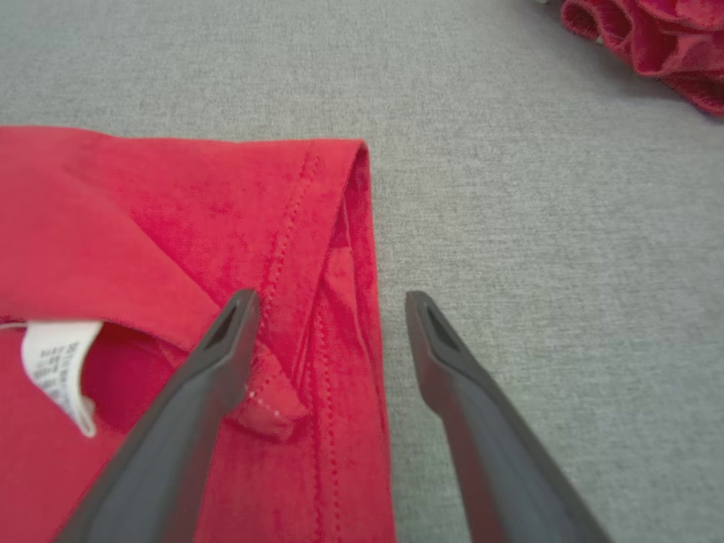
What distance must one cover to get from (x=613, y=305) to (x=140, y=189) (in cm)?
15.8

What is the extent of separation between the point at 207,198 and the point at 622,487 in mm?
143

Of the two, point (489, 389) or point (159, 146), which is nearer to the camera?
point (489, 389)

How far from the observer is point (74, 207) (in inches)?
3.97

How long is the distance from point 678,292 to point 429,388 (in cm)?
10.3

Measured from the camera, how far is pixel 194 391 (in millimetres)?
68

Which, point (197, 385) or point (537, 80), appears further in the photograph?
point (537, 80)

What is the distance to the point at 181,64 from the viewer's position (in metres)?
0.166

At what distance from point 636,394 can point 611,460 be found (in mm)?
21

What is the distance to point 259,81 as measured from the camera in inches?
6.43

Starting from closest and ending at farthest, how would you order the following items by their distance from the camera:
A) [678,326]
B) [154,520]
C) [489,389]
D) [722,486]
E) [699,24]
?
[154,520] < [489,389] < [722,486] < [678,326] < [699,24]

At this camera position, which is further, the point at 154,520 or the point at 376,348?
the point at 376,348

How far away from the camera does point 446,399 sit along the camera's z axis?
80 millimetres

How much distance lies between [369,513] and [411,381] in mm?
35

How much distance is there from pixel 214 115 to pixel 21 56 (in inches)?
4.67

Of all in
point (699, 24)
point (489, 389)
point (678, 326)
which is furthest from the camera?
point (699, 24)

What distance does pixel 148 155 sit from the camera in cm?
12.0

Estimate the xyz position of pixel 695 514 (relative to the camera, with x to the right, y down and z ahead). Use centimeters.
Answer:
(8.7, 6.4, 10.2)

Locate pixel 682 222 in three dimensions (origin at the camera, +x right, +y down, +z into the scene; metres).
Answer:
(0.119, -0.018, 0.149)

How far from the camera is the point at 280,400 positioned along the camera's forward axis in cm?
9.1

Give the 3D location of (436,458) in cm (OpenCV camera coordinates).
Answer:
(1.9, 4.9, 10.0)

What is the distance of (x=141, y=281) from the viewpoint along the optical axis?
0.309 feet

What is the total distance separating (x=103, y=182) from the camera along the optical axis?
11.3cm
